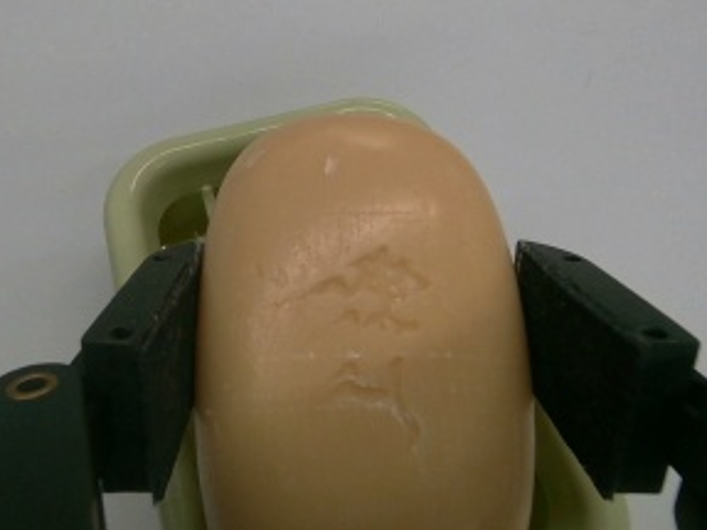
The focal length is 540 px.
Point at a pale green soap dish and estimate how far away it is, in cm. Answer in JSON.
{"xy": [166, 181], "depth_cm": 13.2}
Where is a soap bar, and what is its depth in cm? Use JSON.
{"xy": [365, 403], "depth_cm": 7.5}
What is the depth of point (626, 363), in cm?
6.8
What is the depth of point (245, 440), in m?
0.076
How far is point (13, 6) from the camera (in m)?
0.195
